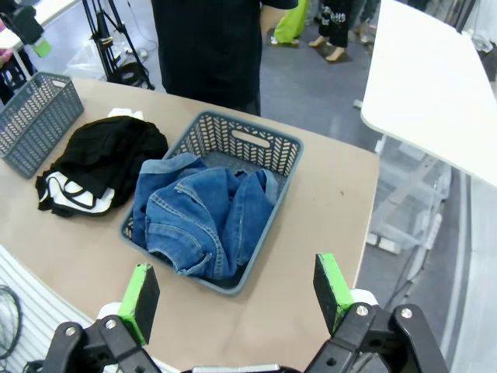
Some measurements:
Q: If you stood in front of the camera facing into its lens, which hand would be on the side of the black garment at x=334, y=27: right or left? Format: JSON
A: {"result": "left"}
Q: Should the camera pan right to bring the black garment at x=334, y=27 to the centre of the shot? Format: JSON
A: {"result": "yes"}
